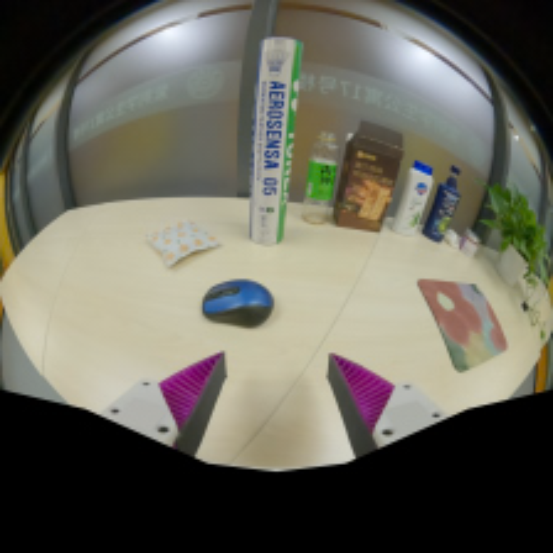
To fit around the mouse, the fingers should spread 0.06 meters.
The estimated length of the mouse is 0.09 meters.
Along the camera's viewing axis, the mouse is 0.25 meters out.
